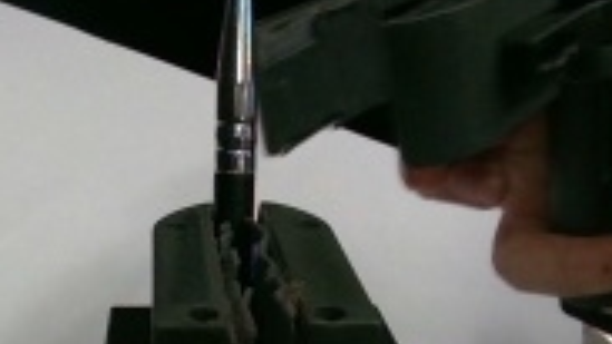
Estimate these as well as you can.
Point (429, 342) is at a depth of 0.381 m.
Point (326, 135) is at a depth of 0.546 m.
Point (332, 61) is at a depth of 0.157 m.
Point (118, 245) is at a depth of 0.368 m.
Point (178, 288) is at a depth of 0.084 m.
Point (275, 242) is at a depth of 0.099 m.
